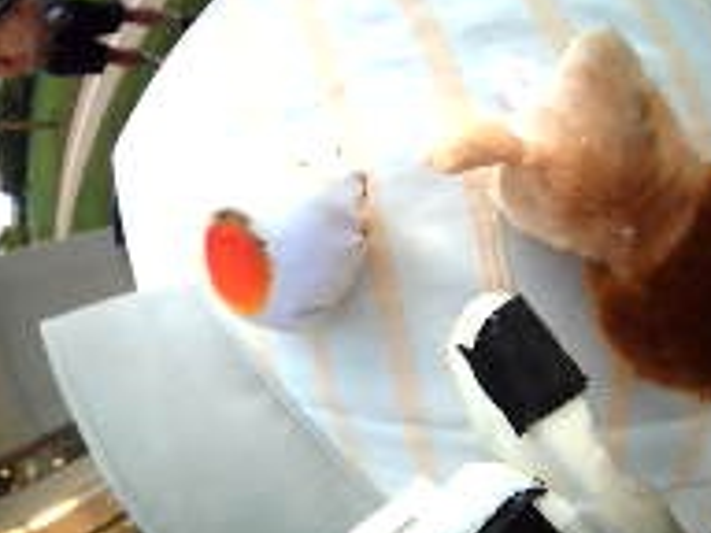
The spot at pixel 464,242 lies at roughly 14 cm from the camera.
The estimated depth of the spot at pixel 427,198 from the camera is 15 cm.
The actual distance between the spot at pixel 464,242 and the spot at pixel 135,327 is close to 26 cm.
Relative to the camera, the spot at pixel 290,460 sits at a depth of 19 cm.
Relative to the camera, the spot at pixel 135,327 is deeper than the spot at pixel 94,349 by 4 cm.
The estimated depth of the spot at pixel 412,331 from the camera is 17 cm.
